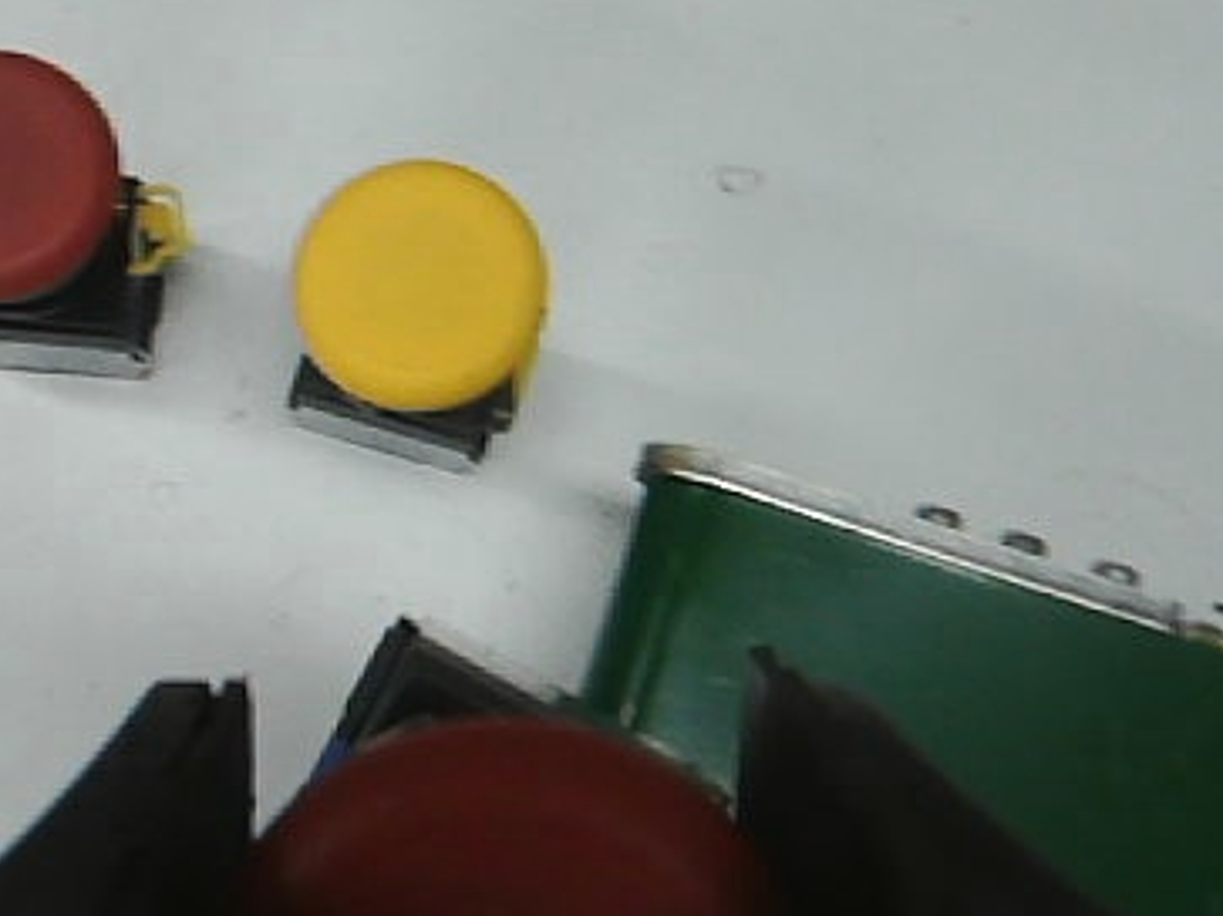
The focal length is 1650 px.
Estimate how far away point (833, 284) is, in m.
0.325
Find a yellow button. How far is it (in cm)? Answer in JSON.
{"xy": [422, 260], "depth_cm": 24.2}
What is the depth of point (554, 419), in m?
0.316
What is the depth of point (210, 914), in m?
0.109
